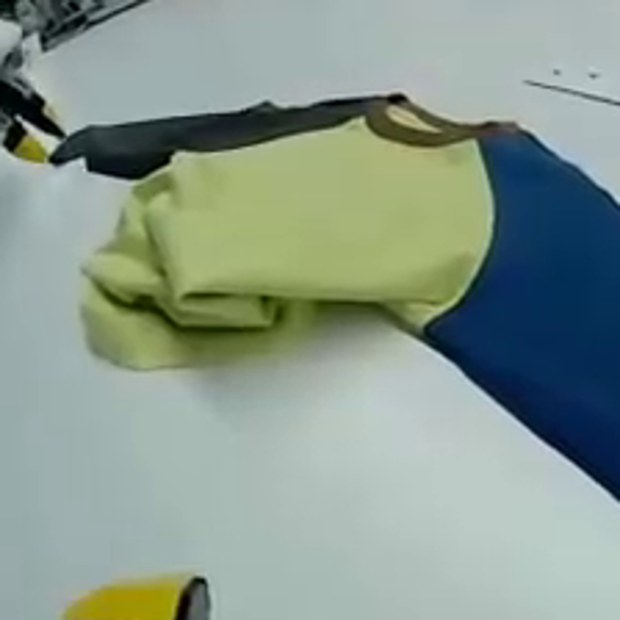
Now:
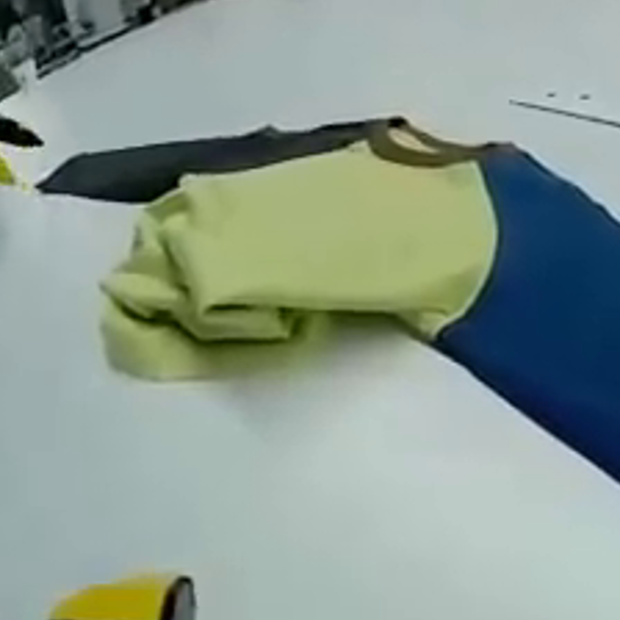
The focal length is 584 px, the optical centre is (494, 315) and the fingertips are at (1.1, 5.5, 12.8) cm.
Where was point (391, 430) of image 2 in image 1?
[378, 424]
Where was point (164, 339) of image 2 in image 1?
[144, 325]
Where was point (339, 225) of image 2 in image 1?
[328, 207]
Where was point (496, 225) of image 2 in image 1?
[493, 210]
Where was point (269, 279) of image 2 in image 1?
[252, 265]
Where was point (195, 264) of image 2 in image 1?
[174, 248]
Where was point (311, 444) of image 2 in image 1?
[296, 437]
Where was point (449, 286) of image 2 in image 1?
[440, 275]
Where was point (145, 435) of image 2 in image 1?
[126, 426]
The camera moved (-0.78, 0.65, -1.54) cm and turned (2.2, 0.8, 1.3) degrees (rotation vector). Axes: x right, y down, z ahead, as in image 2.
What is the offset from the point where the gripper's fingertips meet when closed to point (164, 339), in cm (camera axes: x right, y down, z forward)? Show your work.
Same point in image 1: (144, 325)
Lens distortion: too large to triangulate
Depth by eye ≈ 29.4 cm
Right of the camera ≈ -18.7 cm
Down from the camera ≈ 1.3 cm
Offset = (right, down, depth) - fingertips = (-18.7, 1.3, 29.4) - (1.1, 5.5, 12.8) = (-19.8, -4.2, 16.6) cm
Between the fingers? no
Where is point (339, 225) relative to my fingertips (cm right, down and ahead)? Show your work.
Same point in image 1: (328, 207)
Lens distortion: small
Corrected for the turn = (328, 207) rotated by (-2.2, -0.8, -1.3) degrees = (318, 234)
Disparity in x = 318 - 339 = -21 px
Pixels from centre = 318 - 494 = -176 px
Depth = (focal length × move right - pixels from centre × move ahead) / disparity = (584 × (-0.78) - (-176) × (-1.54)) / (-21) = (-455.52 - 271.04) / (-21) = -726.56 / (-21) = 34.6 cm
Right of the camera ≈ -9.5 cm
Down from the camera ≈ -5.5 cm
Offset = (right, down, depth) - fingertips = (-9.5, -5.5, 34.6) - (1.1, 5.5, 12.8) = (-10.6, -11.0, 21.8) cm
Between the fingers? no
